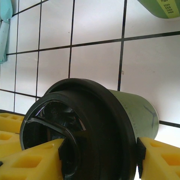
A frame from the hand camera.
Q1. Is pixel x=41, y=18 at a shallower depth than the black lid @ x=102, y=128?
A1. No

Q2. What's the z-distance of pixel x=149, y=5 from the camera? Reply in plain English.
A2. It's about 0.129 metres away.

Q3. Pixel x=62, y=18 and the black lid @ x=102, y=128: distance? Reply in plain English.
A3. 0.255 metres

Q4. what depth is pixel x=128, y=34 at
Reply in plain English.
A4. Roughly 0.192 metres from the viewpoint.

